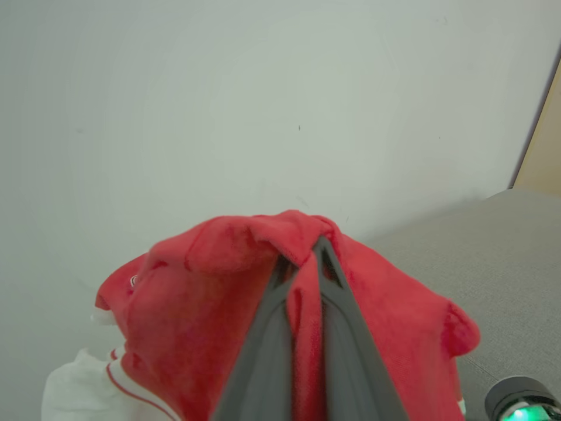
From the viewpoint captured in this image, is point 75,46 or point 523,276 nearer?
point 75,46

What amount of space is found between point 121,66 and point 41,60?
83mm

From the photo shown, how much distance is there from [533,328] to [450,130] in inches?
24.33

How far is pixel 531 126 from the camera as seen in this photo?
119.0 centimetres

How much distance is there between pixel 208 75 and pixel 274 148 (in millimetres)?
171

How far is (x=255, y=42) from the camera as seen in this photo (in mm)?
445

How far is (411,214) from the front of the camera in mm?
908

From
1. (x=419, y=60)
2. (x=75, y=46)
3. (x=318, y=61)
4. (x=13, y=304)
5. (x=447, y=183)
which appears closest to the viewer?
(x=75, y=46)

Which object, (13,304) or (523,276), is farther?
(523,276)

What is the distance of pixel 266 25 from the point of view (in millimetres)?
443

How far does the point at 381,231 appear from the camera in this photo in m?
0.84

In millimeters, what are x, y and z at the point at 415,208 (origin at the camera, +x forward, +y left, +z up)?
(905, -436, 7)

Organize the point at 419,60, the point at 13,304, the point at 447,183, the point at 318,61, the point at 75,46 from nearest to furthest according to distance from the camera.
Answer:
the point at 75,46, the point at 13,304, the point at 318,61, the point at 419,60, the point at 447,183

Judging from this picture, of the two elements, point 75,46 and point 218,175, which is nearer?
point 75,46

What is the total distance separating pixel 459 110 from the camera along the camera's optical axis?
2.722 feet

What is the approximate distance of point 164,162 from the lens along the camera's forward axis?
440 mm

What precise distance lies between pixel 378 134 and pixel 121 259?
0.60 m

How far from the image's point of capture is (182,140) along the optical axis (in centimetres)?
44.2

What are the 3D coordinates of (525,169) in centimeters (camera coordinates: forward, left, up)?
(125.6, -115.5, 19.4)

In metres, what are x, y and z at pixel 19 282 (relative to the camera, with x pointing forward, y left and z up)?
(0.395, 0.353, -0.097)

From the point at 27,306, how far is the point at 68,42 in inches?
14.11

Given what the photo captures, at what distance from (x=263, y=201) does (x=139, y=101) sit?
271 millimetres

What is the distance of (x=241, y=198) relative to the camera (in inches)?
21.24
